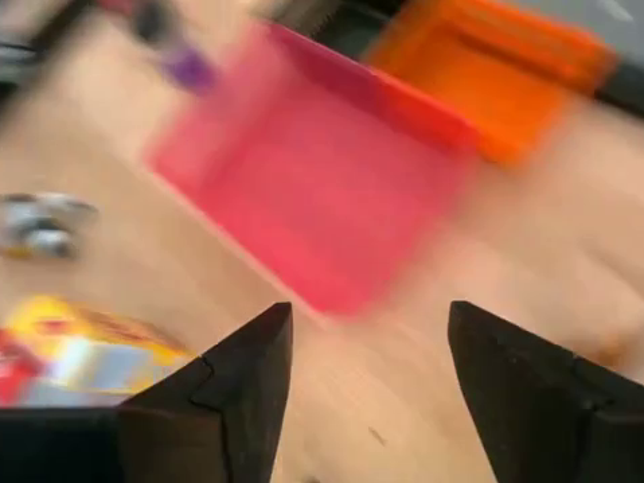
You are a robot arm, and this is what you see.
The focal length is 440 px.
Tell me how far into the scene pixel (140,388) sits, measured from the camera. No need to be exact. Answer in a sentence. The depth of pixel (140,388) is 14 inches.
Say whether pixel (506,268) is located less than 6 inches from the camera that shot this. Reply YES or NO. NO
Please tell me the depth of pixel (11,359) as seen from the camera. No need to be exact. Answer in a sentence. From where the picture was taken, pixel (11,359) is about 12 inches away.
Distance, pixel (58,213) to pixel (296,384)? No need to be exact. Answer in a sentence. The real-world distance between pixel (58,213) and pixel (296,384) is approximately 13 inches.
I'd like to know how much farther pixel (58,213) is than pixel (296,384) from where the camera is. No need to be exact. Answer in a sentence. Pixel (58,213) sits deeper in the scene than pixel (296,384), by 5 inches.
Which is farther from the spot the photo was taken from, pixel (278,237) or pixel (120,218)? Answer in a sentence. Comparing pixel (278,237) with pixel (120,218), the object at greater depth is pixel (120,218).
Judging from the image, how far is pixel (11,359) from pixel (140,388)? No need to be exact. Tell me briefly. Straight-line distance, pixel (11,359) to pixel (140,388): 4 inches.
